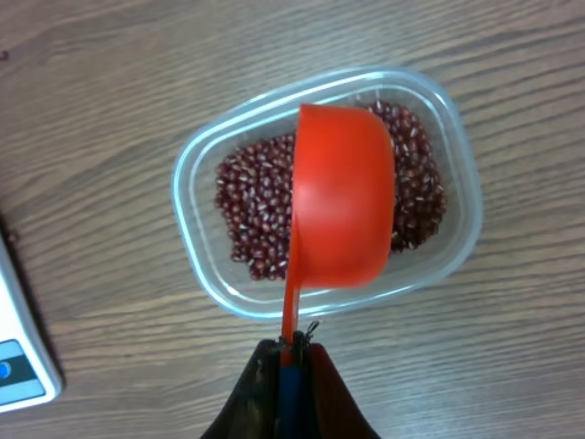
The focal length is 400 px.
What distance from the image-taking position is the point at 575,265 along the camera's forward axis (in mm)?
255

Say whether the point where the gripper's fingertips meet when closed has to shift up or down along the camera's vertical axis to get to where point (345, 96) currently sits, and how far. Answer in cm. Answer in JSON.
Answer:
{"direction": "up", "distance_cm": 9.9}

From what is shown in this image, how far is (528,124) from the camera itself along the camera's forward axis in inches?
9.76

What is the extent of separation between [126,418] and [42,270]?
14.4 cm

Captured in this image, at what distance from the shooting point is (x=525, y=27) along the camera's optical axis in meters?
0.240

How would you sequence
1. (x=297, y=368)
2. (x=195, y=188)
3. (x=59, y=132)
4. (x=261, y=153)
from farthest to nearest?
(x=59, y=132), (x=261, y=153), (x=195, y=188), (x=297, y=368)

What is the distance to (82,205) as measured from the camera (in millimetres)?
314

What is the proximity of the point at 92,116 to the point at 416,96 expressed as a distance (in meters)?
0.239

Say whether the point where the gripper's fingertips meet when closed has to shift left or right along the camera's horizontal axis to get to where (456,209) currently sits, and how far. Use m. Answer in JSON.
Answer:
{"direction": "right", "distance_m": 0.085}

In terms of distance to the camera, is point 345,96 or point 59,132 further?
point 59,132

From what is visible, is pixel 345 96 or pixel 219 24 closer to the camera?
pixel 345 96

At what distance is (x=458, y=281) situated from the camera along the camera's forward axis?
0.271 meters

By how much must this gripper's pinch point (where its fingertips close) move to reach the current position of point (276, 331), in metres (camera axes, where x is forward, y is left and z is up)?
(0.206, 0.014, -0.050)

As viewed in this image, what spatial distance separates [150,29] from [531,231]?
29.9 cm

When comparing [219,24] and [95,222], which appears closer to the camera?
[219,24]

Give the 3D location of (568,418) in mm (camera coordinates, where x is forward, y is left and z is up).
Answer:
(271, -194, -140)

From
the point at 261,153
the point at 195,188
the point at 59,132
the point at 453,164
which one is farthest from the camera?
the point at 59,132

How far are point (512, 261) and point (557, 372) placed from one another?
8.5 cm

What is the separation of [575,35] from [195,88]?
24.8 cm

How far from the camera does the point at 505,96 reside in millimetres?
248

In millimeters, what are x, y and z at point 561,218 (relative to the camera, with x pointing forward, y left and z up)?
(252, -176, 0)

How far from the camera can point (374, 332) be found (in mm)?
287

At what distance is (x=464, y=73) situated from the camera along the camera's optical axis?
25.0 cm

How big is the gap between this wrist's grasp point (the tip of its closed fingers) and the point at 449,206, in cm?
15.6

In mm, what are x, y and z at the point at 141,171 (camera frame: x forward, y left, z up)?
(301, 114, 36)

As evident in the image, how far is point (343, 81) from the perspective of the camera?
200 mm

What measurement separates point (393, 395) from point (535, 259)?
14.0cm
